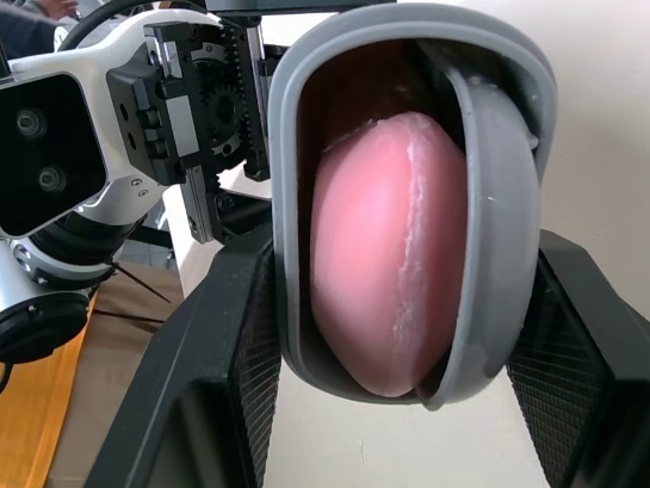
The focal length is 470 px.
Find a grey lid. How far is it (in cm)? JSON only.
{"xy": [500, 238], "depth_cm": 5.9}
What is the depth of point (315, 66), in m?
0.065
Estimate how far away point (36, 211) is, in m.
0.142
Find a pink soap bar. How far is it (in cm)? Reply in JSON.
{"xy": [385, 249], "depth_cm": 6.0}
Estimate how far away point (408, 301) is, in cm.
6.1
